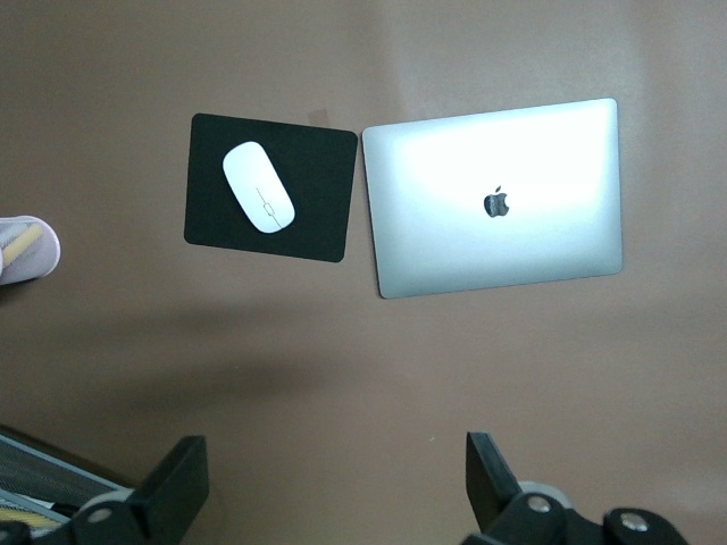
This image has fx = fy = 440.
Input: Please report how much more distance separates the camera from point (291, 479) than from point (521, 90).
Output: Approx. 0.086 m
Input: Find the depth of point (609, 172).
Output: Approx. 0.528 m
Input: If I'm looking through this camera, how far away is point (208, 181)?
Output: Approx. 0.549 m
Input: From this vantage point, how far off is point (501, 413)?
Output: Approx. 0.583 m
